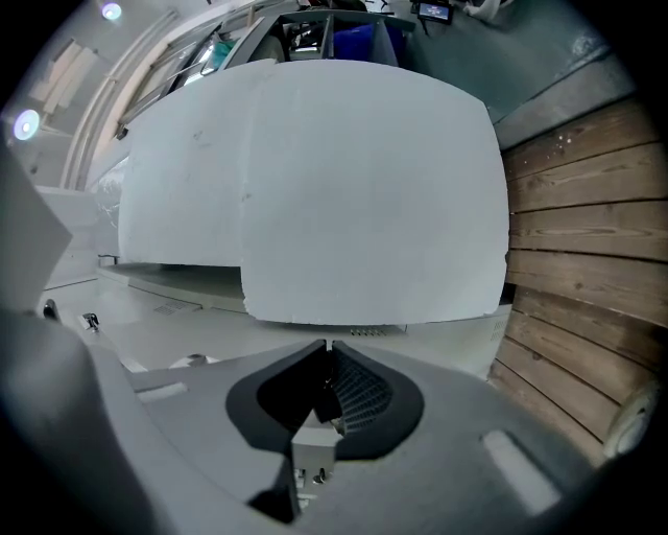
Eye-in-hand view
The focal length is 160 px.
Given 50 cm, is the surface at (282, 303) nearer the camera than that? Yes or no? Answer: yes
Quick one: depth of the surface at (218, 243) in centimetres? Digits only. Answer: 24.0
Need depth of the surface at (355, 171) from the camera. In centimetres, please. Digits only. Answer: 20.5
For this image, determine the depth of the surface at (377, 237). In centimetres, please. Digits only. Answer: 21.8
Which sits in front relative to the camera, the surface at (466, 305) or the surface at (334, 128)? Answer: surface at (334, 128)
